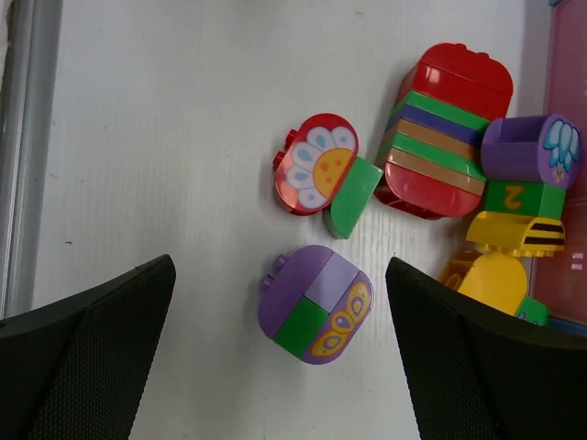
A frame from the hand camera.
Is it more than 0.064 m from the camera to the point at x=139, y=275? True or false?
True
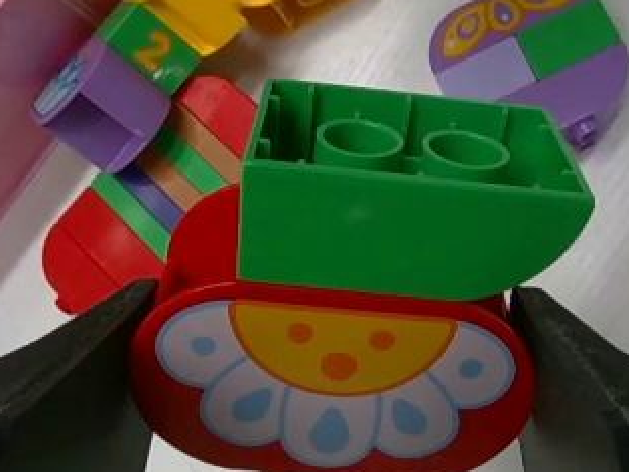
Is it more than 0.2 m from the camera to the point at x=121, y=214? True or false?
True
